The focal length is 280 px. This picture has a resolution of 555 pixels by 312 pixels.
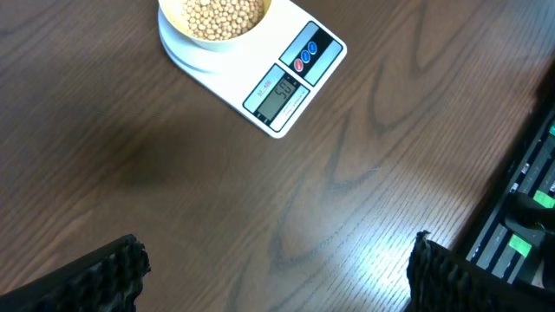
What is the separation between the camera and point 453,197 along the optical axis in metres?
0.35

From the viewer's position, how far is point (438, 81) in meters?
0.37

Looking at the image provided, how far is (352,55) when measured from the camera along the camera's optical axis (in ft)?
1.23

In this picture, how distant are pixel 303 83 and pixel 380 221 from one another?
0.20 m

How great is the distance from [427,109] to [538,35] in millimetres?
199

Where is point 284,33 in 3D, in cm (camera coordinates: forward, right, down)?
(34.9, 0.5, -15.3)

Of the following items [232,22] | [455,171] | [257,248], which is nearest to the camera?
[232,22]

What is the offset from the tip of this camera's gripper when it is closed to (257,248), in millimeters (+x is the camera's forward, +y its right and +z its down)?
(240, -26, 76)

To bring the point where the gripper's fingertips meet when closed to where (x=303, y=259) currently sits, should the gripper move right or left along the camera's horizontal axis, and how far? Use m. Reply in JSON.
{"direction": "right", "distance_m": 0.029}

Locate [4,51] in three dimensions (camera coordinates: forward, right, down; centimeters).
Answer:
(35.4, -34.9, -13.3)

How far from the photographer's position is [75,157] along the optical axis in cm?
34.0

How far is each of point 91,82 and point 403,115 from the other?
0.40m

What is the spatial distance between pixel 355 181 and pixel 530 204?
197 mm

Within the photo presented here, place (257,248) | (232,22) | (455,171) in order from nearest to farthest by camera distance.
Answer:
(232,22) < (257,248) < (455,171)

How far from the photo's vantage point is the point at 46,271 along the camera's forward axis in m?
0.32

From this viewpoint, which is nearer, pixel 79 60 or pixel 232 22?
pixel 232 22

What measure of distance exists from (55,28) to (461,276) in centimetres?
48.8

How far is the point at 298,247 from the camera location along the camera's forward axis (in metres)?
0.34

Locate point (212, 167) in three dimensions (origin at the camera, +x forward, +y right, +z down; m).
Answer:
(0.346, -0.083, 0.014)

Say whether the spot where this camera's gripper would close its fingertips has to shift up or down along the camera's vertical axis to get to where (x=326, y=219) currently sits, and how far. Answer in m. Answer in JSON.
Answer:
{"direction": "down", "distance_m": 0.043}

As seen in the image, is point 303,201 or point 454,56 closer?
point 303,201

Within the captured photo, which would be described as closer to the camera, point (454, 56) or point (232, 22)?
point (232, 22)

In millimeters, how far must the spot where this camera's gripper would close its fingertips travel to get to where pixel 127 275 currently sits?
48

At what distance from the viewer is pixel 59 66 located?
35.5 centimetres

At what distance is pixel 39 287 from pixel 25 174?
0.37 m

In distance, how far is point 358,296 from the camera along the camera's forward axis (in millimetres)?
333

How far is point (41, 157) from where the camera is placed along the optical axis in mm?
338
